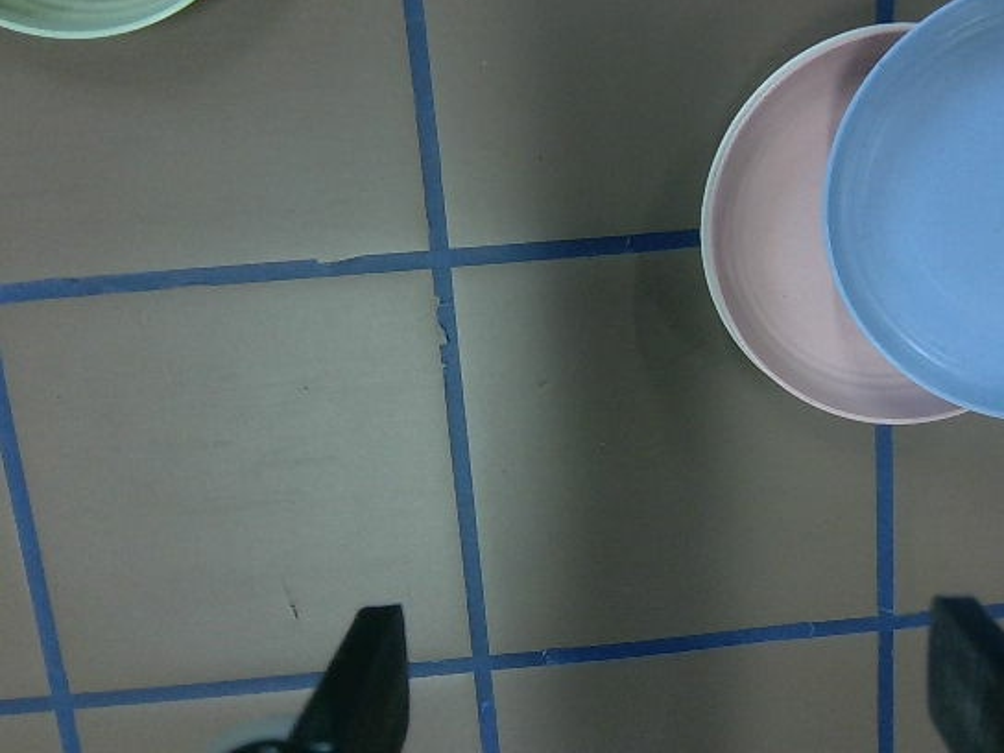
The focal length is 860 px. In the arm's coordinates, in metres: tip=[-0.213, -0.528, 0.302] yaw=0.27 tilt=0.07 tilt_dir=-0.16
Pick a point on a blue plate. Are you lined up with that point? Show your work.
Blue plate: at (1003, 203)
Where the gripper would land: (585, 337)
Error right in the picture ≈ 0.225 m
Error up in the picture ≈ 0.070 m
Picture right, in the arm's axes = (cos(yaw), sin(yaw)) = (cos(0.27), sin(0.27)) = (0.964, 0.267)
Picture up, in the arm's axes = (-sin(yaw), cos(yaw)) = (-0.267, 0.964)
Move = error right × picture right + error up × picture up = 0.225 × (0.964, 0.267) + 0.070 × (-0.267, 0.964) = (0.198, 0.128) m
Target = tip + move = (-0.213, -0.528) + (0.198, 0.128) = (-0.015, -0.400) m
Length of the move = √(0.198² + 0.128²) = 0.236 m
Lined up (within 0.02 m)? 0.236 ≥ 0.02, so no
